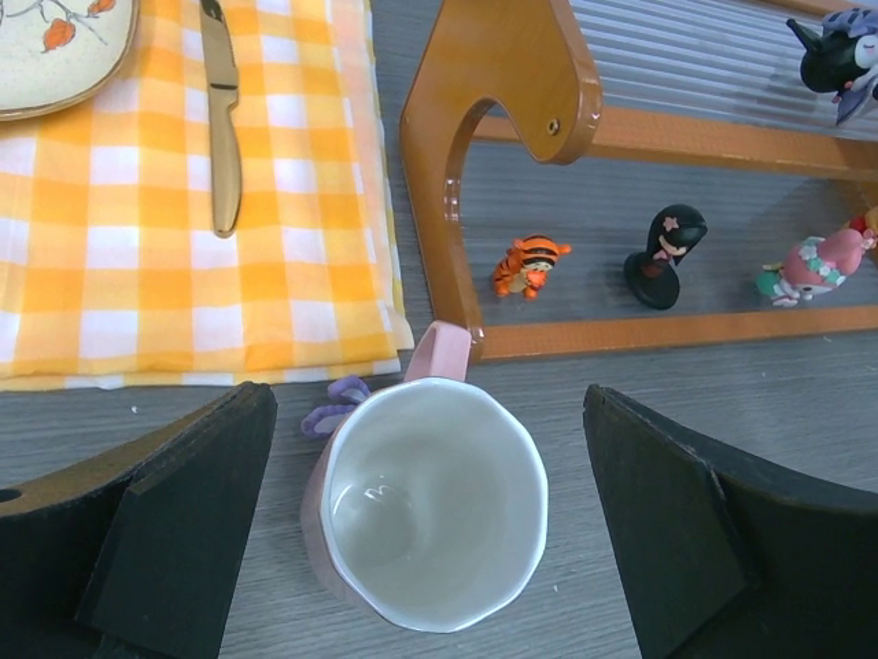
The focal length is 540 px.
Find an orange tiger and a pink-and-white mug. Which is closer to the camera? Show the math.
Orange tiger: pixel (527, 264), depth ≈ 30.5 cm
Pink-and-white mug: pixel (434, 501), depth ≈ 26.6 cm
Depths: 26.6 < 30.5
Answer: pink-and-white mug
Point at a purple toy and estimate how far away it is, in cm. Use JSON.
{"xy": [321, 422], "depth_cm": 27.0}
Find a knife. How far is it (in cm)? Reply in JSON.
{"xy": [218, 125], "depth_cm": 33.4}
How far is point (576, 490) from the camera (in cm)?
32.3
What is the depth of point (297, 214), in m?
0.327
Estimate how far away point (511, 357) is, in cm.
32.0
